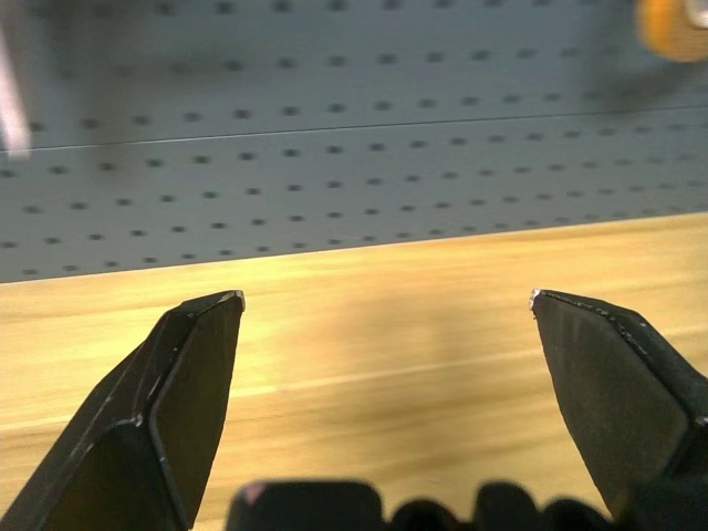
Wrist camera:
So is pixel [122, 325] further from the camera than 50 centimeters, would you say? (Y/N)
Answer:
N
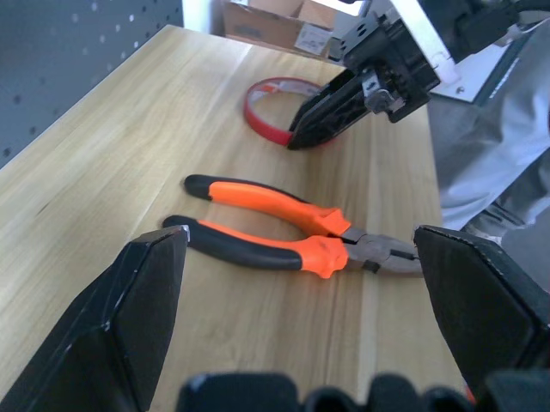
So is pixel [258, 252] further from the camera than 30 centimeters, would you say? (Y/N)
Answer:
N
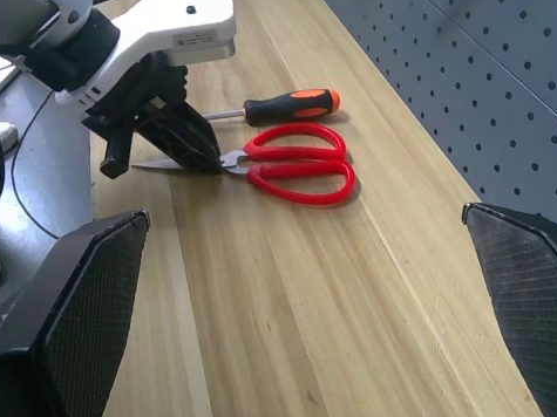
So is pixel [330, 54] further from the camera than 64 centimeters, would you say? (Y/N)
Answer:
N
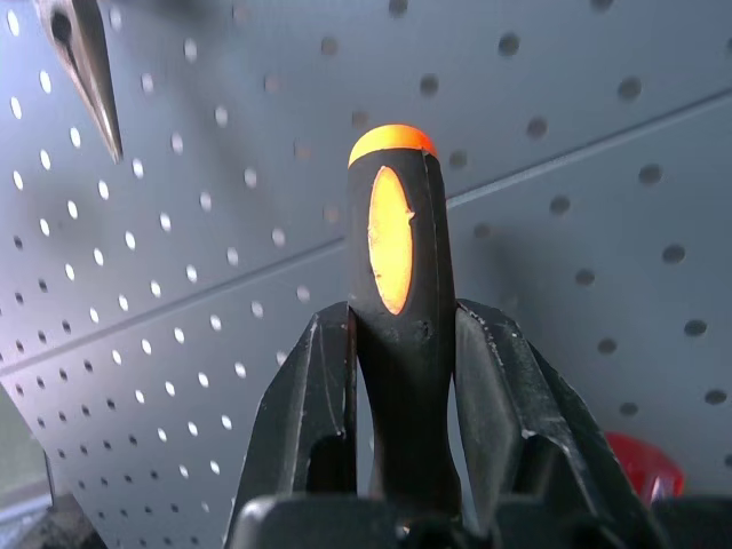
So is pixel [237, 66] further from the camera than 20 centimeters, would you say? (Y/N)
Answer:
N
